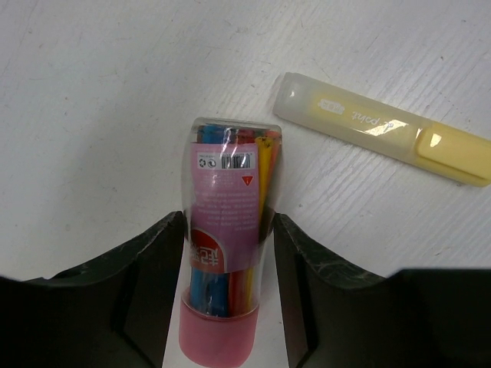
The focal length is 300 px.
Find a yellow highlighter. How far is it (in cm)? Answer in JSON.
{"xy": [383, 139], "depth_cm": 15.3}
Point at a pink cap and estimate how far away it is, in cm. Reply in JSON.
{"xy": [219, 337], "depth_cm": 14.8}
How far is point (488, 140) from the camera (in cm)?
14.6
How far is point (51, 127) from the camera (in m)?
0.18
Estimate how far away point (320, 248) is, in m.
0.10
